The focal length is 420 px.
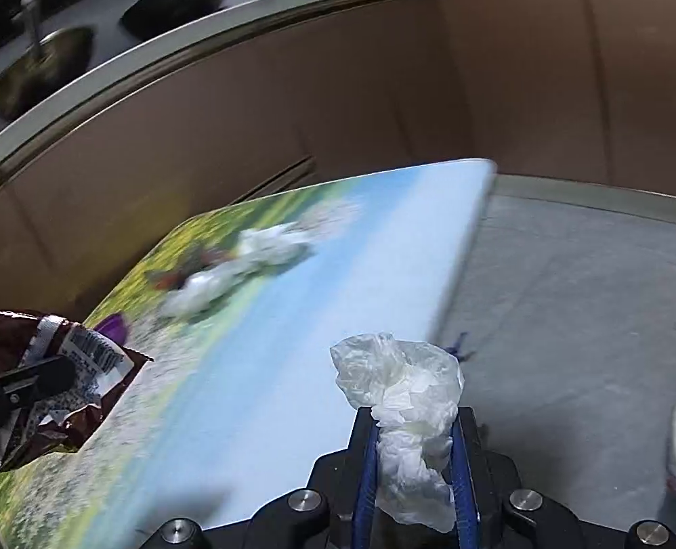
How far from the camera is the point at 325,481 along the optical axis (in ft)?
0.274

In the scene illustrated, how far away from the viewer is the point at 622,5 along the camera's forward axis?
0.661 metres

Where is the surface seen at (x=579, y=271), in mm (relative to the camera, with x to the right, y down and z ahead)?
(579, -16, 893)

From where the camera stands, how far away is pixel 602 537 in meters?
0.055

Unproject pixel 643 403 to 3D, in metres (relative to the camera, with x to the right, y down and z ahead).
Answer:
(0.525, 0.218, 0.559)

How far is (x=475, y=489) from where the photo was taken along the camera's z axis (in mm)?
74

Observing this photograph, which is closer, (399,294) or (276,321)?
(399,294)

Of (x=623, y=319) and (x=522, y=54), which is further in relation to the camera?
(x=522, y=54)

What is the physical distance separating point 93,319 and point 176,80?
0.452 metres

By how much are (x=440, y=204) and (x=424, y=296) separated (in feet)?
0.464

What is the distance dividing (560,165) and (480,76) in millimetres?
361

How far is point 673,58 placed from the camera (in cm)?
63.8

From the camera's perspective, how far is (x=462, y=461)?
0.088 m

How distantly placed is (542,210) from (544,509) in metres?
1.284

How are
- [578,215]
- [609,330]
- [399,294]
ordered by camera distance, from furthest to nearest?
[578,215] → [609,330] → [399,294]

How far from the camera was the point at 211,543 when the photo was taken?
67 mm

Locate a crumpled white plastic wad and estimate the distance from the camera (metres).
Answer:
(406, 394), 0.123 metres

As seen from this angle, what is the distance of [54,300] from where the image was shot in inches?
25.23
